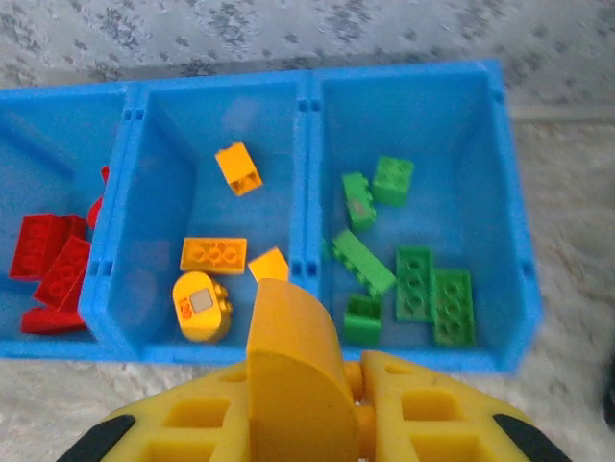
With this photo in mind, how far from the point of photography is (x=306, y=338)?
68mm

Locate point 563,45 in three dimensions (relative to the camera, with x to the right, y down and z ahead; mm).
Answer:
(241, -176, 352)

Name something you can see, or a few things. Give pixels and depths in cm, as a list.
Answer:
- blue bin (404, 72): 30.4 cm

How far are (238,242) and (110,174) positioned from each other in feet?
0.412

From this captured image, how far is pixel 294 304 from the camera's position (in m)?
0.077

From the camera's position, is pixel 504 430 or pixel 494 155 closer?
pixel 504 430

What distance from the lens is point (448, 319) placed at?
32.0cm

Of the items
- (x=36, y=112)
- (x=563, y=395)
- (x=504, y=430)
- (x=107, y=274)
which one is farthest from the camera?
(x=36, y=112)

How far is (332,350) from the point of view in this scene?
71 mm

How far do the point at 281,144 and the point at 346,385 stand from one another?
353 millimetres

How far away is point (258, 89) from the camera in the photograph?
32.3cm

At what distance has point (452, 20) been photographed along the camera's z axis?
337 mm

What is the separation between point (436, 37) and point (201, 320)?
0.343 metres

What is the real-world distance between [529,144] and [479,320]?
0.666ft

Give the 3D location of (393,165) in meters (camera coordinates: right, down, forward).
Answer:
(0.080, -0.063, 0.356)

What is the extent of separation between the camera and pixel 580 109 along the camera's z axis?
407mm

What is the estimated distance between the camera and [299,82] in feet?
1.022

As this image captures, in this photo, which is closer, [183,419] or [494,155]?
[183,419]
